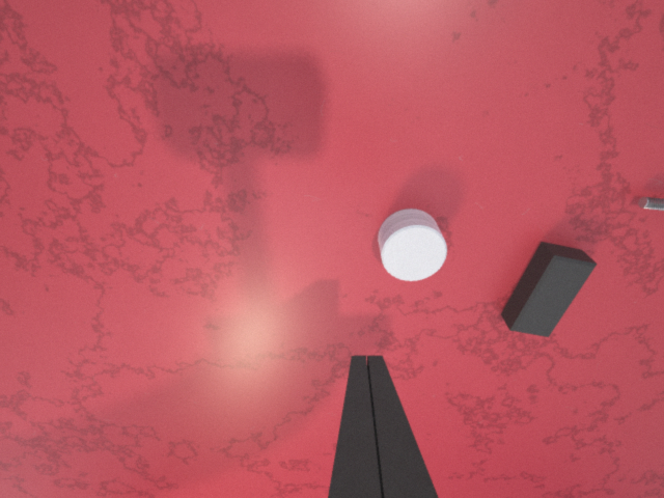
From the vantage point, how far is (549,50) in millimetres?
171

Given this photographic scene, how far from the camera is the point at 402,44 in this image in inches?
6.70

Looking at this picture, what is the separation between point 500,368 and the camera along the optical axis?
0.885 ft

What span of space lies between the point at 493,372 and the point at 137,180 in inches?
10.11

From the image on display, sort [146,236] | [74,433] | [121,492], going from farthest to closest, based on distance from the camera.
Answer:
[121,492] > [74,433] > [146,236]

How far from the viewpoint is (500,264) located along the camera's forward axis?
0.743 feet

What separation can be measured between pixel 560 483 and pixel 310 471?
0.219m

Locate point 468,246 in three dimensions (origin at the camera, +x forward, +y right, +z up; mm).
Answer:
(221, 78, 1)

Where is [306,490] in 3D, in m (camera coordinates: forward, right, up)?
(0.350, -0.023, -0.217)

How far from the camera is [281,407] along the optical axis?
29.3 centimetres

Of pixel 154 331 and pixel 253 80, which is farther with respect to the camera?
pixel 154 331

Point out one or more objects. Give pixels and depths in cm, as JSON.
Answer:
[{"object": "block", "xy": [547, 288], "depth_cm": 21.3}, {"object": "cylinder", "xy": [411, 245], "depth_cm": 19.6}]

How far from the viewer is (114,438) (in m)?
0.315

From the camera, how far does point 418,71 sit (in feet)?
0.576

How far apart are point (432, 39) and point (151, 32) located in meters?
0.122

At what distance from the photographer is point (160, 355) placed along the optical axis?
26.7 centimetres

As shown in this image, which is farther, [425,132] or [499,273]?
[499,273]

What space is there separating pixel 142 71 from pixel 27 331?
7.71 inches
